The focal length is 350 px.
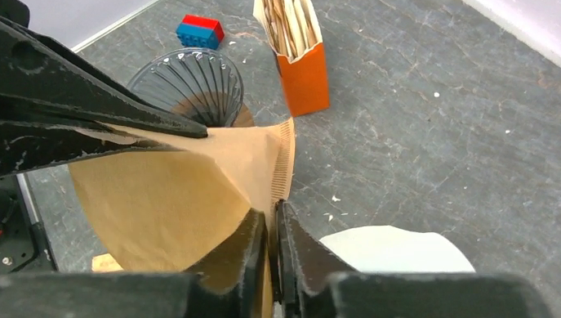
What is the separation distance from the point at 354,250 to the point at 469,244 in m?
0.267

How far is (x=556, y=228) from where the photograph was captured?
390 millimetres

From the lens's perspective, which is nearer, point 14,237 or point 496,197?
point 496,197

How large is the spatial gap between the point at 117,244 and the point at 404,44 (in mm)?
495

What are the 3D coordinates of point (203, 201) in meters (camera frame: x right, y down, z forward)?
(-0.034, 0.019, 0.155)

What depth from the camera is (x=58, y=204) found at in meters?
0.501

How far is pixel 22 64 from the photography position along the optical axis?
9.4 cm

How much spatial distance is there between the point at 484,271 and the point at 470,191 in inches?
3.65

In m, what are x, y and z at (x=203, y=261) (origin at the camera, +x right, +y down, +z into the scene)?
(-0.019, 0.025, 0.085)

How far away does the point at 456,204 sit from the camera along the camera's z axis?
16.43 inches

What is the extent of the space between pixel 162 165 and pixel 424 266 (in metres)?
0.148

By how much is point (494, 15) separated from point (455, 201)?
0.987 feet

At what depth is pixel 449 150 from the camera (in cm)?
44.8

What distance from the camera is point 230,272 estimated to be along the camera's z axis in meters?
0.076

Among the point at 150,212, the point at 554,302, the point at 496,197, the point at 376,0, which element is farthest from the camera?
the point at 376,0

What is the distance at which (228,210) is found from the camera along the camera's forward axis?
152mm

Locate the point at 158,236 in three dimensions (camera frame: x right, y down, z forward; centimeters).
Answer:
(-5.7, 3.6, 16.3)

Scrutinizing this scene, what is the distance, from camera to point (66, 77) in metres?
0.105

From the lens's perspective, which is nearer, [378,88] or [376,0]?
[378,88]

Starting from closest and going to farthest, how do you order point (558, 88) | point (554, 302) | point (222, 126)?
point (222, 126), point (554, 302), point (558, 88)

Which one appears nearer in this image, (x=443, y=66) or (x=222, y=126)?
(x=222, y=126)

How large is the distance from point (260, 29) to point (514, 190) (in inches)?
17.08

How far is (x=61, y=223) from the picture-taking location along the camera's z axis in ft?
1.596
